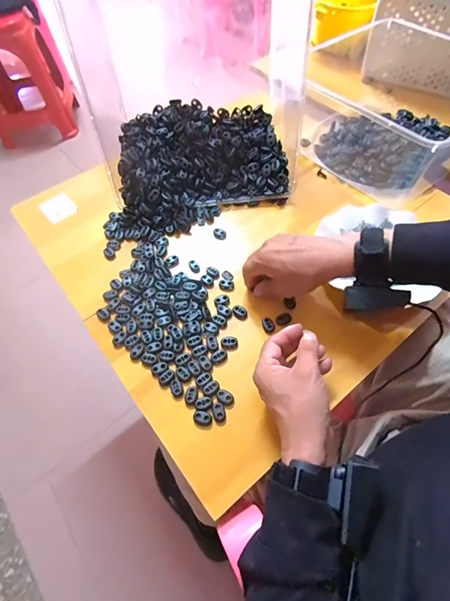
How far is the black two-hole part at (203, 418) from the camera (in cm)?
39.3
